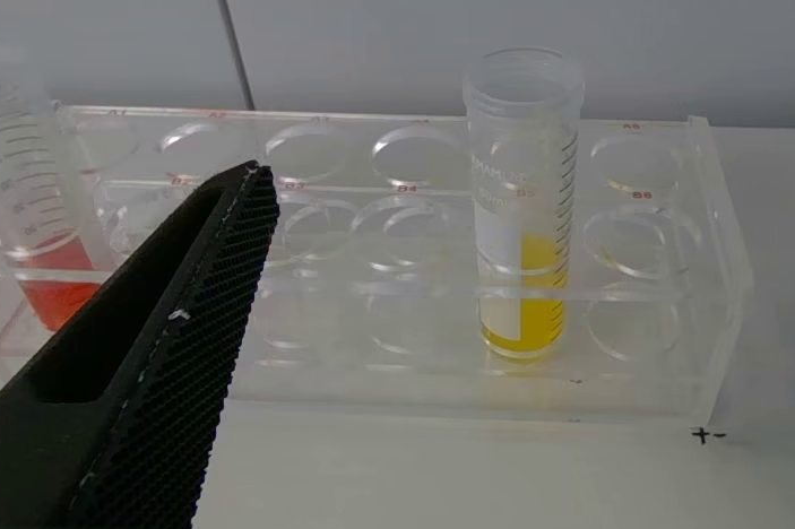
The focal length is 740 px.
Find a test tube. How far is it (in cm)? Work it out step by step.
Pixel: (521, 81)
Edges: (474, 204), (571, 204)
Size in pixels = 571 − 474 = 97 px
Real size ≈ 2.6 cm
Depth = focal length × real size / size in pixels = 740 × 2.6 / 97 = 19.8 cm
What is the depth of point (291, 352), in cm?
25.9
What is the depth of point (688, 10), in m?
0.353
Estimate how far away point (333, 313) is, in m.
0.264
